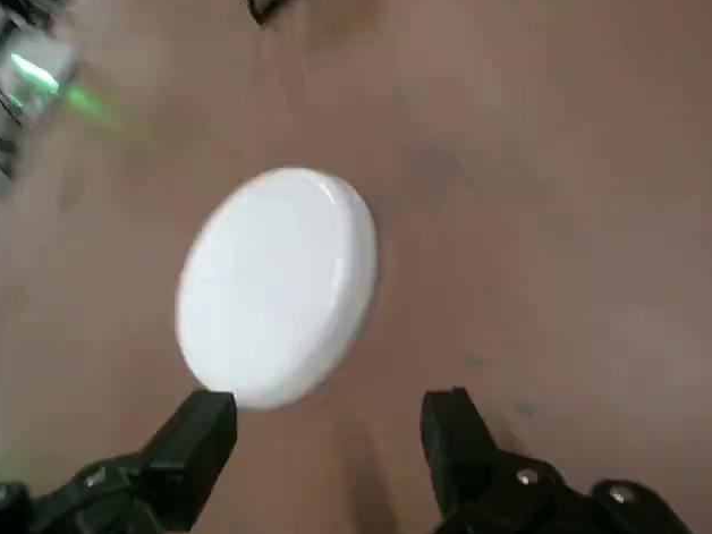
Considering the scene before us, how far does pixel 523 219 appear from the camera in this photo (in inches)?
9.21

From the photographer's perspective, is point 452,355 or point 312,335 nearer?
point 452,355

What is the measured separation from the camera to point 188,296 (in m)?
0.350

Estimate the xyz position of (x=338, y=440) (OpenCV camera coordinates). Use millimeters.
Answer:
(-10, 99, 250)

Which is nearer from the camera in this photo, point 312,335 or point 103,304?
point 312,335

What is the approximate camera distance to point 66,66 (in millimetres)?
1106

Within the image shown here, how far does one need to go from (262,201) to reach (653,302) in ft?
0.850

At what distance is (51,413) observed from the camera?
47.7 centimetres

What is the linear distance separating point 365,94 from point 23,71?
3.916 ft

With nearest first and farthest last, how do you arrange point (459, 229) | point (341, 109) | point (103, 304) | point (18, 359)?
1. point (459, 229)
2. point (341, 109)
3. point (103, 304)
4. point (18, 359)

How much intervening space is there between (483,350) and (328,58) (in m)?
0.320

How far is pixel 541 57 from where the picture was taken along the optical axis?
0.876 feet

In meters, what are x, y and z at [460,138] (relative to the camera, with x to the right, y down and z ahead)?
(0.067, -0.082, 0.280)

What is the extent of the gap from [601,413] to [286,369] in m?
0.165

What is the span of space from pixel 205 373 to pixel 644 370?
10.00 inches

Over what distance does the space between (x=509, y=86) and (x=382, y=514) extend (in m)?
0.257

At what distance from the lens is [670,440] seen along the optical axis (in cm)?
16.3

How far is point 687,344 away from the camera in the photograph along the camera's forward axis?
17.1 cm

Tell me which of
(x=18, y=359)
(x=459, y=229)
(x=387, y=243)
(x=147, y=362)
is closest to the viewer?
(x=459, y=229)

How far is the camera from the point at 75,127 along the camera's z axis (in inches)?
34.42

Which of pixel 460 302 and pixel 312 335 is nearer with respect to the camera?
pixel 460 302

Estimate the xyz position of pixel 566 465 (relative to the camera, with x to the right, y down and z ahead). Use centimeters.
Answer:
(8.8, 8.3, 18.0)

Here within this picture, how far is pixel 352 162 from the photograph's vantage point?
335 millimetres
